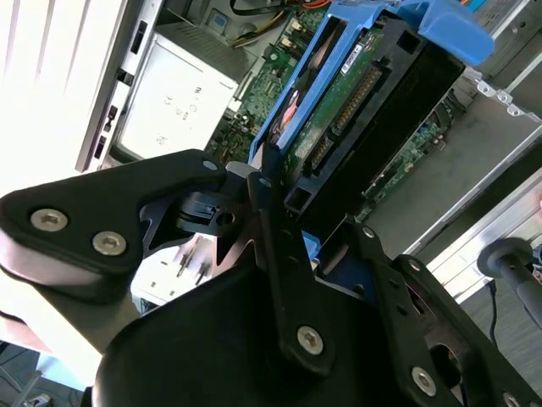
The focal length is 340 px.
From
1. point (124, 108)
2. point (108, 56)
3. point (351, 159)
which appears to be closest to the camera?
point (351, 159)

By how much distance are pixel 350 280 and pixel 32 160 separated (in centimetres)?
59.0

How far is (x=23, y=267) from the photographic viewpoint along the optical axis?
6.2 centimetres

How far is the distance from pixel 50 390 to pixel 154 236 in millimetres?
2943

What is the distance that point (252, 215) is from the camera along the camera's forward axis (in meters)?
0.101

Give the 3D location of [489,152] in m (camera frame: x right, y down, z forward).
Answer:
(0.228, -0.051, 0.344)

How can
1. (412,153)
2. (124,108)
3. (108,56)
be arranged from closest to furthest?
(108,56), (124,108), (412,153)

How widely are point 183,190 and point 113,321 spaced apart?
44 millimetres

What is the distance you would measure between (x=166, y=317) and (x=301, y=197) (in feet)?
0.253

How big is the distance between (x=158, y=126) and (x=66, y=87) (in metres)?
0.250

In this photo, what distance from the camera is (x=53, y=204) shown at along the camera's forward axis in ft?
0.225

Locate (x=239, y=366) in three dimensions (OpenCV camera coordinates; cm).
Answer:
(-0.6, 3.0, 6.1)

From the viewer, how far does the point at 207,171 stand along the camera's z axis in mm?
108

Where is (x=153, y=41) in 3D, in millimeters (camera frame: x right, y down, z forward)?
(-96, -131, 274)

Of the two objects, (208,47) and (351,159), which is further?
(208,47)

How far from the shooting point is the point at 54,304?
61mm

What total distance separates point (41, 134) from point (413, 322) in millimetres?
582

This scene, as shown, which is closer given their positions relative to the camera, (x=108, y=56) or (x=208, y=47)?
(x=108, y=56)

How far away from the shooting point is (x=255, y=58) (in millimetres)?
412

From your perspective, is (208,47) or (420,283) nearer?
(420,283)

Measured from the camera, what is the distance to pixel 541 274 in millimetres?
545

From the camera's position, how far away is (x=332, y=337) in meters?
0.070

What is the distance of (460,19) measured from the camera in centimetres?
9.0
